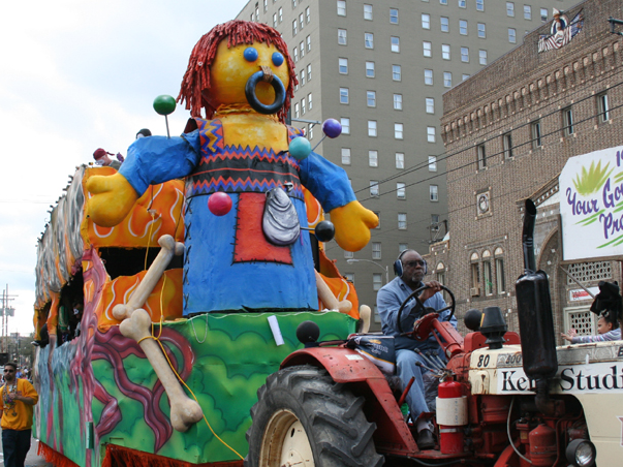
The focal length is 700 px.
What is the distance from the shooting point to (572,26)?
28418 mm

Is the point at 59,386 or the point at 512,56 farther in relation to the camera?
the point at 512,56

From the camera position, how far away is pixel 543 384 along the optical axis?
3251 mm

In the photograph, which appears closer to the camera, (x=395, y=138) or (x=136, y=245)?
(x=136, y=245)

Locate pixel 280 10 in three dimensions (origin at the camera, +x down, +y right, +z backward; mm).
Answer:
(-19054, -2649, -60157)

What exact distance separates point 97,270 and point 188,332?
158 cm

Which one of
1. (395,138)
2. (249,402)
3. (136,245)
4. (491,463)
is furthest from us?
(395,138)

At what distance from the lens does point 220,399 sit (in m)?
5.99

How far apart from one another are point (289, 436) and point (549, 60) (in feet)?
92.0

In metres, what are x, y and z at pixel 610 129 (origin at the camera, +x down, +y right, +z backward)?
(-3.96, 11.39, -26.54)

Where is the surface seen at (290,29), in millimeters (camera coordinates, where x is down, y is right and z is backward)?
(-16905, -1709, -58193)

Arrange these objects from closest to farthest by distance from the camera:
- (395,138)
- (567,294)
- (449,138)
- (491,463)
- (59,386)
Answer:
(491,463), (59,386), (567,294), (449,138), (395,138)

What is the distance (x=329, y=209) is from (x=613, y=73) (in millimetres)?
22474

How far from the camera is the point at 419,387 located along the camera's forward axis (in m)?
4.37

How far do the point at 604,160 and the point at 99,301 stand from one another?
5.82m

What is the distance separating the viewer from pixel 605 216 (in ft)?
23.3

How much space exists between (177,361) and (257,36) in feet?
11.1

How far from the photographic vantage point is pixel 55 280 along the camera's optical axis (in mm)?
9712

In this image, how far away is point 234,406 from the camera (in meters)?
6.01

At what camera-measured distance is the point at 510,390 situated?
356 cm

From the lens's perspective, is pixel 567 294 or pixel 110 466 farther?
pixel 567 294

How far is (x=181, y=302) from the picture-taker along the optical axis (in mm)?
7144

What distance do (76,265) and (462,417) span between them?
5.76 metres
